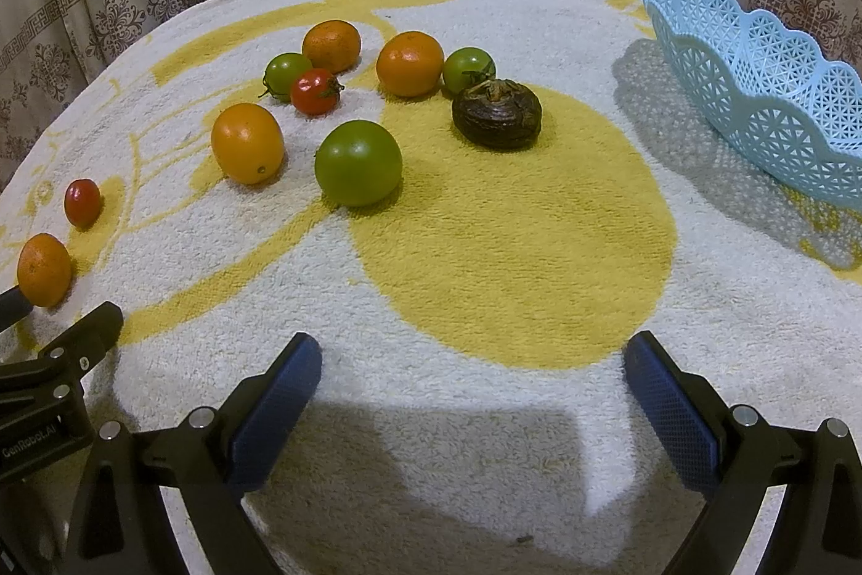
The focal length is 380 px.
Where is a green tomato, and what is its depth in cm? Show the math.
Pixel: (358, 160)
Edge pixels: (319, 183), (397, 144)
Apparent span = sqrt((397 - 319)^2 + (183 - 144)^2) = 87 px
True span: about 3.3 cm
Depth = focal length * true span / apparent span = 380 * 3.3 / 87 = 14.4 cm
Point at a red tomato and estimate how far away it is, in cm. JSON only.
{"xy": [314, 93], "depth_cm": 17.7}
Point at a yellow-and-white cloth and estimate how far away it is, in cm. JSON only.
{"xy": [472, 469], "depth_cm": 9.0}
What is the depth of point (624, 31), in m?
0.241
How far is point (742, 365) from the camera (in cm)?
9.7
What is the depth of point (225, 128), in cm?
13.9
